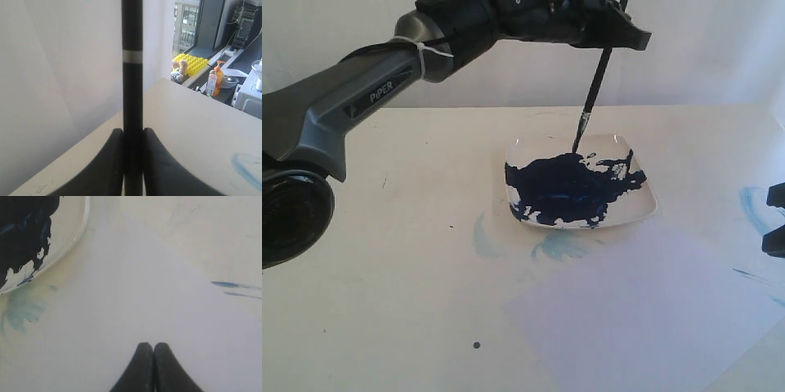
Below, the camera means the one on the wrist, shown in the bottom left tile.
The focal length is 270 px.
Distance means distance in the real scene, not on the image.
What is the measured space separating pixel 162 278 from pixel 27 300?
168mm

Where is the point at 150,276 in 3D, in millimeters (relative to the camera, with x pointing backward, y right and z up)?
(-227, 17, 15)

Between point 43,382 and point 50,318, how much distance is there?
0.07 metres

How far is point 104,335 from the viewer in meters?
0.25

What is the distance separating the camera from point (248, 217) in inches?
7.37

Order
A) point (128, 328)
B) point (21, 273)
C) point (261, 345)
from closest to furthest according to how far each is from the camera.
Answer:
1. point (261, 345)
2. point (128, 328)
3. point (21, 273)

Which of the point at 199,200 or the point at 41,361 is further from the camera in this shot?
the point at 41,361

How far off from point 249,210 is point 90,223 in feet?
0.48

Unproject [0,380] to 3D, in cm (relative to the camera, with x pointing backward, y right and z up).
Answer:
(-33.1, -15.2, -10.1)

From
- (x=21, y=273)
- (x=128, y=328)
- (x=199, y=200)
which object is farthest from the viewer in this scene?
(x=21, y=273)

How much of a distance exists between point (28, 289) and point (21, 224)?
0.07 metres

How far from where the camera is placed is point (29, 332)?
0.31m

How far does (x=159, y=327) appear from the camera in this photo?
0.22 metres

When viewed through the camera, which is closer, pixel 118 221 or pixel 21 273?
pixel 118 221

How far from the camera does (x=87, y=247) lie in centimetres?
26.7

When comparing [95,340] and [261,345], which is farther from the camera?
[95,340]

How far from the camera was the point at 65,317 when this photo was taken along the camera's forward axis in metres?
0.28

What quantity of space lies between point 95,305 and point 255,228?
15.2cm

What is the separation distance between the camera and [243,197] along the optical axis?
0.19 meters

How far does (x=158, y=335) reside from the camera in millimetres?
222

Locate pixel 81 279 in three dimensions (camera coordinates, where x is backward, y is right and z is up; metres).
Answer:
(-0.270, -0.049, 0.015)

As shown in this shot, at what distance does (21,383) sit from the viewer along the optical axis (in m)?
0.31

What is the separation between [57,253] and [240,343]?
188 millimetres
